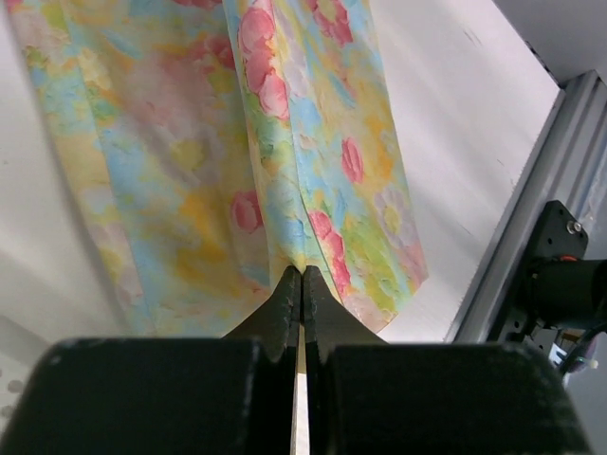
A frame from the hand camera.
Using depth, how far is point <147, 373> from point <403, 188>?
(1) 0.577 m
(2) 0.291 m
(2)
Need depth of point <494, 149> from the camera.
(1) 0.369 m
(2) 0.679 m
(1)
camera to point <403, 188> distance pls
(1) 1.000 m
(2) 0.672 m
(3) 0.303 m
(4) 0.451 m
(3)
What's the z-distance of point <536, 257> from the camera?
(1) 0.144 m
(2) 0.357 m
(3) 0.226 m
(2)
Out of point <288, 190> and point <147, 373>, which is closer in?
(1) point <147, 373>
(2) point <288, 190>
(1)
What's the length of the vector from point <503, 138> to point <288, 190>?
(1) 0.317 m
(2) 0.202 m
(1)
